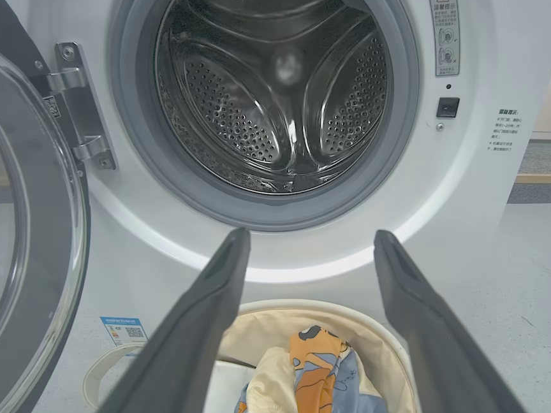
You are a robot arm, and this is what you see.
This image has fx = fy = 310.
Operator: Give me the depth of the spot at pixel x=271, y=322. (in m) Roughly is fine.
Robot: ~0.48m
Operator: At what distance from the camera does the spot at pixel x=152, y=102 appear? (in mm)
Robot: ~398mm
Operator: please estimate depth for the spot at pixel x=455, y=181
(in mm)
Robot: ~354mm
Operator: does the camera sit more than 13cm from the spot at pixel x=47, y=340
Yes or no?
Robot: yes
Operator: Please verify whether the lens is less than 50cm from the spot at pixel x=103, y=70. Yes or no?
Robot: yes
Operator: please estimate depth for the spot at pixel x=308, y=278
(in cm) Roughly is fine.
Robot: ~47cm
